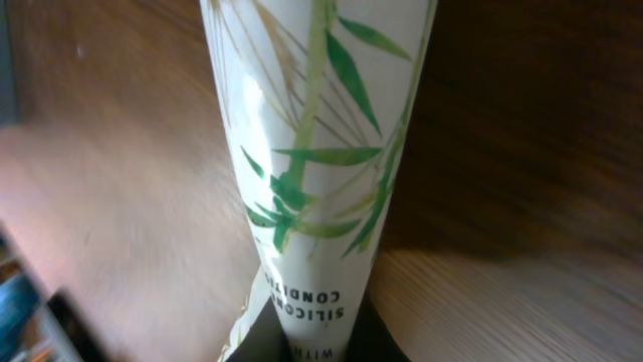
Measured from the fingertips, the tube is seven centimetres away.
